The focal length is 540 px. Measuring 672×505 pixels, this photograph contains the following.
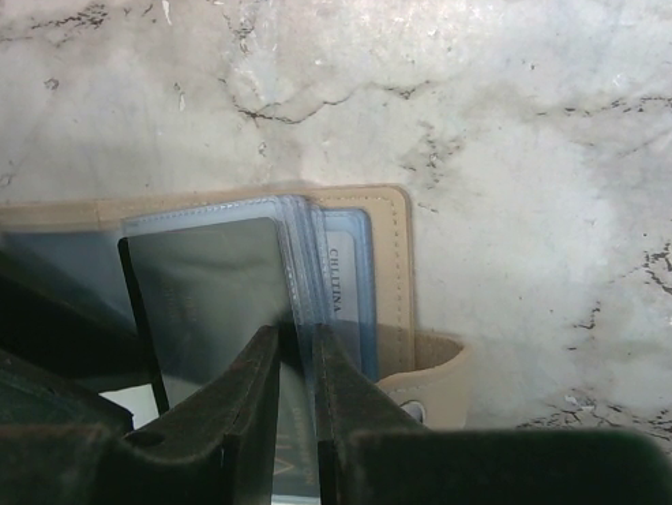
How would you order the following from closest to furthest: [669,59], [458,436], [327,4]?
[458,436], [669,59], [327,4]

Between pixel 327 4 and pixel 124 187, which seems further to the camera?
pixel 124 187

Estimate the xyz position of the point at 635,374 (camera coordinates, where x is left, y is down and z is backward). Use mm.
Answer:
(-74, 30, -133)

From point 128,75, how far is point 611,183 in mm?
137

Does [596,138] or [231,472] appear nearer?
[231,472]

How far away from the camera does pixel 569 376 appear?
0.138m

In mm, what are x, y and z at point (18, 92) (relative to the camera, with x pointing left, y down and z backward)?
(108, -55, -179)

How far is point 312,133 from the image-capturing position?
0.146m

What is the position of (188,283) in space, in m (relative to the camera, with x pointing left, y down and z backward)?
(0.044, 0.009, -0.160)

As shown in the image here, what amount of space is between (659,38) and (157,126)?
0.132 metres

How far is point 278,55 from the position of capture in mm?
145

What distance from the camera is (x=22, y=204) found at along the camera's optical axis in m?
0.191

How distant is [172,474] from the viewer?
0.041 metres

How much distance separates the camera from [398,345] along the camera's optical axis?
0.149 meters

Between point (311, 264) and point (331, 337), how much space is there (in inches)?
0.97

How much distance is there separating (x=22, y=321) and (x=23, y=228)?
0.047 m

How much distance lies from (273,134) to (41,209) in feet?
0.316

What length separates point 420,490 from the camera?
3.1cm

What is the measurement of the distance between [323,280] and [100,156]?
0.288ft

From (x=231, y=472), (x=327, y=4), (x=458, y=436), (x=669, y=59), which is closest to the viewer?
(x=458, y=436)

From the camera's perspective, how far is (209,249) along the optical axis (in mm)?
154

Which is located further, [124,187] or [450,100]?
[124,187]

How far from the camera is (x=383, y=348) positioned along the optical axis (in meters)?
0.150
